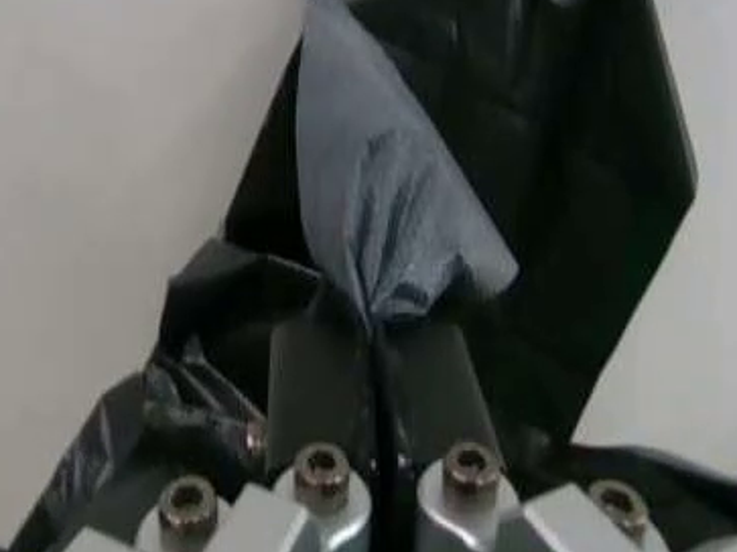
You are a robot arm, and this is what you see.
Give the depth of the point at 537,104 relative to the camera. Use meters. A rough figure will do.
0.47 m

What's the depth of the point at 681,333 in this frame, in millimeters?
614 mm

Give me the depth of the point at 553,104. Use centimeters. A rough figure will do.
47 cm

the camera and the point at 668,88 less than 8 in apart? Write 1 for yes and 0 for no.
0

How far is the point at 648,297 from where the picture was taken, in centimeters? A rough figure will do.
59 cm

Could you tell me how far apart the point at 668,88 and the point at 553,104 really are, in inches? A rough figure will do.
3 in

